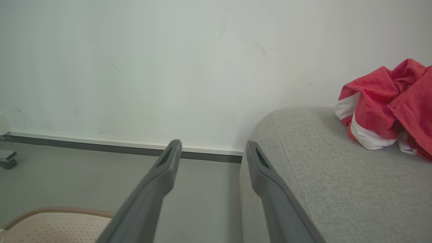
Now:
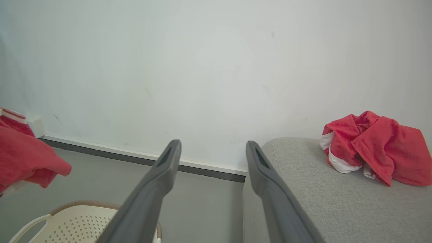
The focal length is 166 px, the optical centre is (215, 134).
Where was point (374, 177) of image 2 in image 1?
[414, 152]
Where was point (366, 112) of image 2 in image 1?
[406, 61]
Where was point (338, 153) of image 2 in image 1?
[367, 122]
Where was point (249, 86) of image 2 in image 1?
[238, 45]
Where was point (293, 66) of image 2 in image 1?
[294, 13]
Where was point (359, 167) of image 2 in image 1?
[394, 140]
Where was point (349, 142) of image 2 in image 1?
[385, 106]
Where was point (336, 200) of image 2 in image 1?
[371, 193]
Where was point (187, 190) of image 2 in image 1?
[177, 178]
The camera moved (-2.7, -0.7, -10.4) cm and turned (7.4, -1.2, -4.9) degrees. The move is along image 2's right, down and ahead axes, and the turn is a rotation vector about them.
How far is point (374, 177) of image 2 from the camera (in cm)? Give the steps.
In image 1: (414, 152)
Lens distortion: too large to triangulate
Depth by eye ≈ 29.9 cm
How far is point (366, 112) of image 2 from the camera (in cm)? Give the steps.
In image 1: (406, 61)
Lens distortion: too large to triangulate
Depth by eye ≈ 30.7 cm
